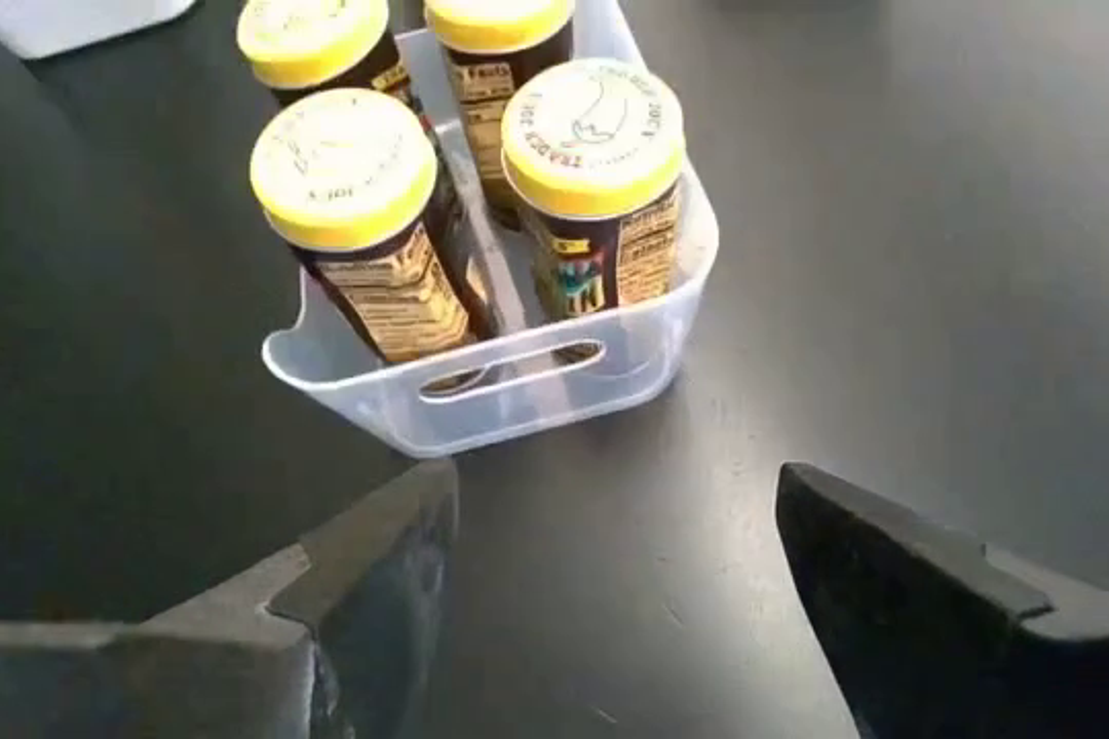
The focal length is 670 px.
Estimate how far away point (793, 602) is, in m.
0.224
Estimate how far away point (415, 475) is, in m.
0.100
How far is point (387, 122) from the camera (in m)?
0.185
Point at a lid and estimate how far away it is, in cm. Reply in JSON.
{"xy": [341, 165], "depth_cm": 18.0}
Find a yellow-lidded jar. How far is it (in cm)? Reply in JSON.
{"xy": [506, 37], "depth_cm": 20.8}
